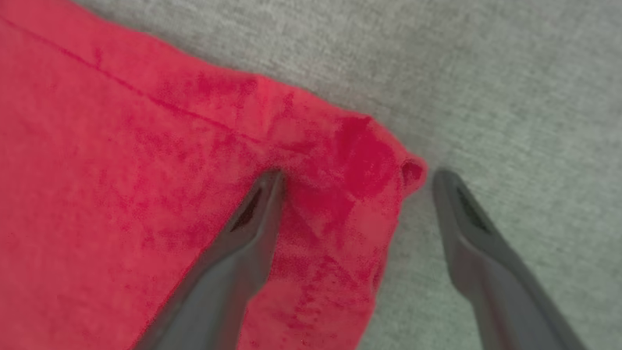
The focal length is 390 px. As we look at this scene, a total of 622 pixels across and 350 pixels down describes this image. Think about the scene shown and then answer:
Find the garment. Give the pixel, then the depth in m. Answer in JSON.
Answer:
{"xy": [52, 194], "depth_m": 0.103}

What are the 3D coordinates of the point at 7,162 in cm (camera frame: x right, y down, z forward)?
(-7.5, -0.3, 10.1)

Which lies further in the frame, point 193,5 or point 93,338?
point 93,338

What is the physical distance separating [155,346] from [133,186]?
0.049 metres

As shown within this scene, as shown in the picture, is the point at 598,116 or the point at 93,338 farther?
the point at 93,338

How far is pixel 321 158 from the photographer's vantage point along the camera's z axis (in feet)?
0.316

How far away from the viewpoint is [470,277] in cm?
7.7

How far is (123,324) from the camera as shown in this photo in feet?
0.364

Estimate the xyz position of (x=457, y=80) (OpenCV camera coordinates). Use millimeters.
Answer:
(36, -23, 90)

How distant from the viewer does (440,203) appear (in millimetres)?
92

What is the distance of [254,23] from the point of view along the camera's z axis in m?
0.090

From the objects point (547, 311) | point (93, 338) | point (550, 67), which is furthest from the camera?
point (93, 338)

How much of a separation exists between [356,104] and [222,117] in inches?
1.29

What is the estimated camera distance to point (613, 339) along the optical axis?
0.106 m

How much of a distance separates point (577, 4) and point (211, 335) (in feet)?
0.359

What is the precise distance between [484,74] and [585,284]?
6.8cm

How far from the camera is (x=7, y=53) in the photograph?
9.5 centimetres

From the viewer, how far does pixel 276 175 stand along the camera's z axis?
9.7 centimetres
